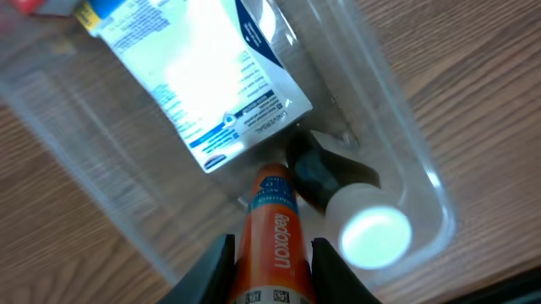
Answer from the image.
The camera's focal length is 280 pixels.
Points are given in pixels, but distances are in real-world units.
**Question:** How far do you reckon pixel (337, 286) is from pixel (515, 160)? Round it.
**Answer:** Around 23 centimeters

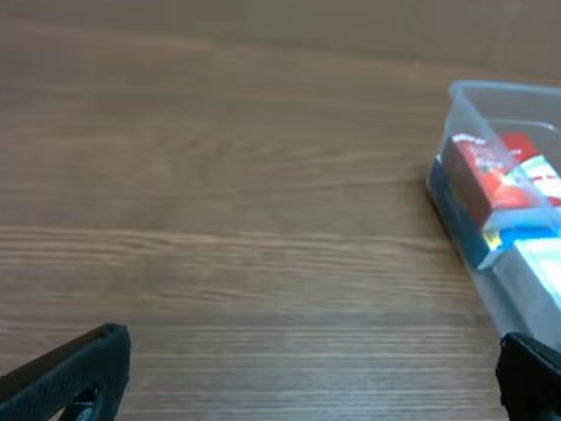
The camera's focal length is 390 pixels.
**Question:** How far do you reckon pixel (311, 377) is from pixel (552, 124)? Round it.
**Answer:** Around 31 centimeters

